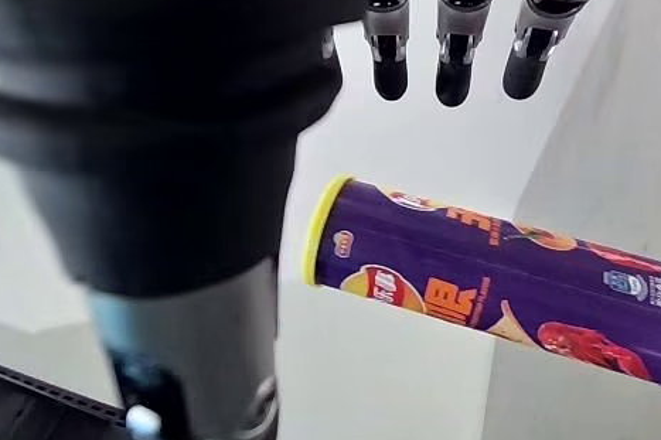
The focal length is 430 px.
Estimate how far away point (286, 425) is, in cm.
63.0
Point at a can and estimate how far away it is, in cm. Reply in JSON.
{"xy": [600, 304], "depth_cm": 19.2}
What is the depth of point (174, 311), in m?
0.061
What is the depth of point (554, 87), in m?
0.708
